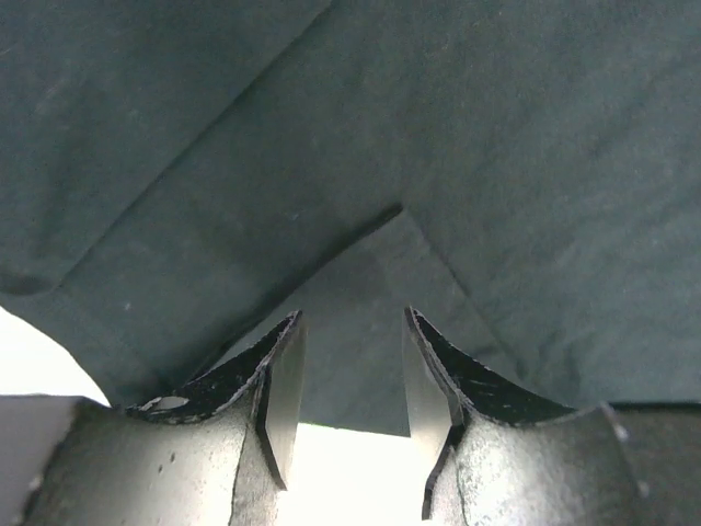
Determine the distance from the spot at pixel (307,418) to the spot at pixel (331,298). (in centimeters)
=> Best guess: 7.5 centimeters.
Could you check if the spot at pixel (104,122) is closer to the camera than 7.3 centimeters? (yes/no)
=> no
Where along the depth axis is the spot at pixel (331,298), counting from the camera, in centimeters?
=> The spot at pixel (331,298) sits about 17.7 centimeters away.
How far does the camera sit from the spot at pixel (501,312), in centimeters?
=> The spot at pixel (501,312) sits about 18.4 centimeters away.
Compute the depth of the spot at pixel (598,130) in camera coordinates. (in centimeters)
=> Estimated at 14.4 centimeters.
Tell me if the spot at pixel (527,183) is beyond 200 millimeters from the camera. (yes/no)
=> no
